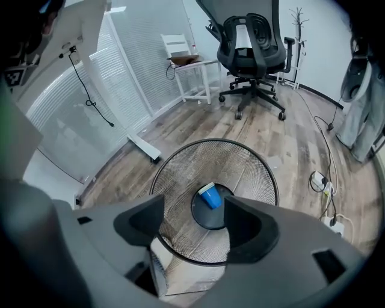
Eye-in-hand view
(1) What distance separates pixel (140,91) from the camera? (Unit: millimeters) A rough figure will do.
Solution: 746 mm
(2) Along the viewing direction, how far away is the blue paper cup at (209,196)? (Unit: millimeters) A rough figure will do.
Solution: 322 mm
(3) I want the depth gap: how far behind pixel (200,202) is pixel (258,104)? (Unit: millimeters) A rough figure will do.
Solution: 386 mm
